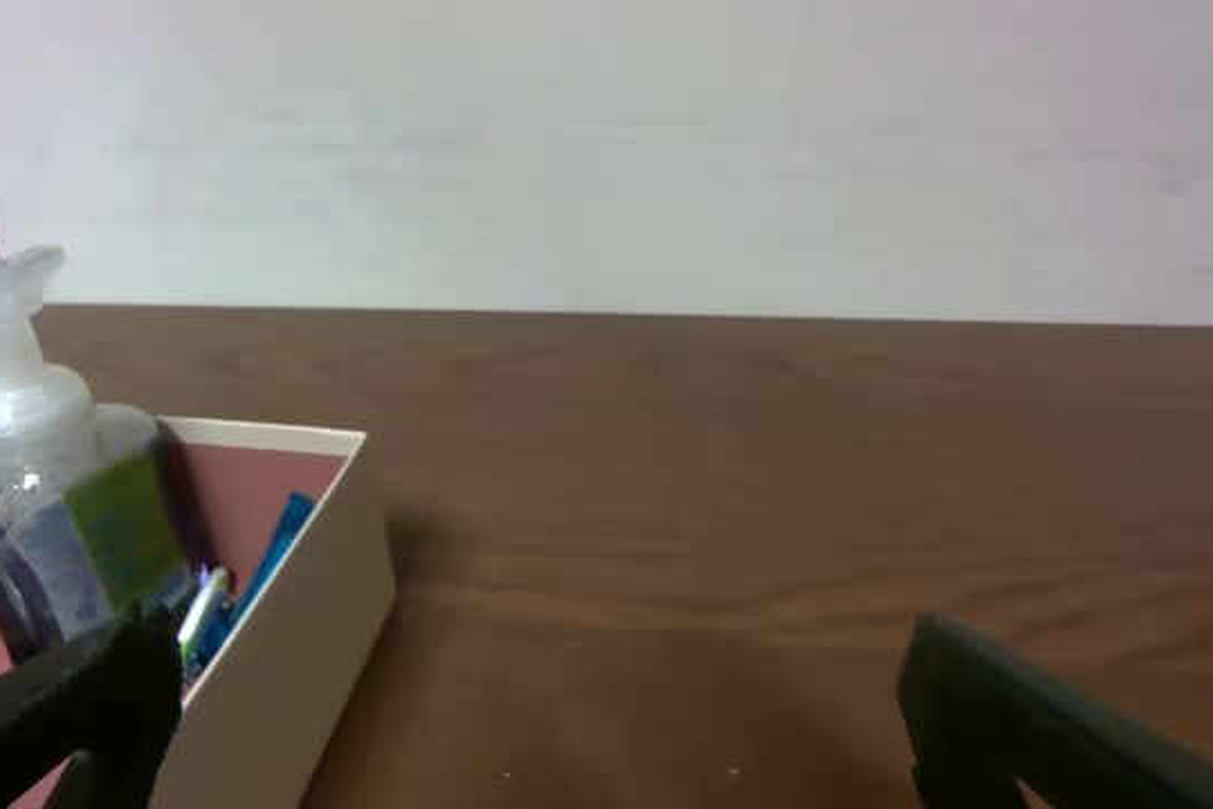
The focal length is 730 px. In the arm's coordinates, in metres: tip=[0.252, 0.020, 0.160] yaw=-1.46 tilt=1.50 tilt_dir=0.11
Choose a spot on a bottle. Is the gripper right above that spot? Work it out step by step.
Bottle: pixel (48, 513)
Where the gripper would land: below the picture
Offset right in the picture ~ -0.179 m
Offset up in the picture ~ 0.138 m
Picture right, in the arm's axes = (cos(yaw), sin(yaw)) = (cos(-1.46), sin(-1.46)) = (0.111, -0.994)
Picture up, in the arm's axes = (-sin(yaw), cos(yaw)) = (0.994, 0.111)
Move = offset right * picture right + offset up * picture up = -0.179 * (0.111, -0.994) + 0.138 * (0.994, 0.111) = (0.117, 0.193) m
Goal = tip + move = (0.252, 0.020) + (0.117, 0.193) = (0.369, 0.213) m
Distance to move = sqrt(0.117**2 + 0.193**2) = 0.226 m
Lined up (within 0.02 m)? 0.226 >= 0.02, so no
